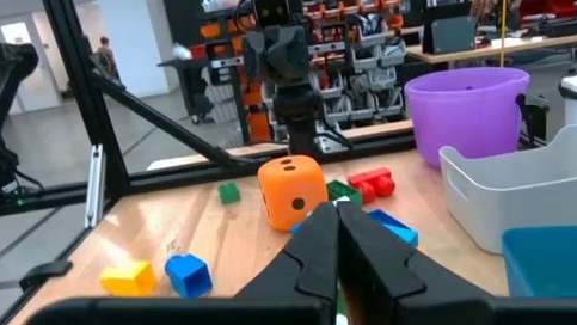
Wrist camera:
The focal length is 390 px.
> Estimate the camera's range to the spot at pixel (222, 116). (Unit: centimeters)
308.4cm or so.
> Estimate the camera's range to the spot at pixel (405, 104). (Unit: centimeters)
232.6cm or so.
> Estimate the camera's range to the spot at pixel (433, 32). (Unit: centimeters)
215.6cm or so.
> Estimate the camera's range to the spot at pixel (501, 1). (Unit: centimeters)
283.6cm or so.
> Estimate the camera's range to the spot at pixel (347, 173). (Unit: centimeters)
66.8cm or so.
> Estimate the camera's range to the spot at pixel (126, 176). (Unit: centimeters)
74.4cm or so.
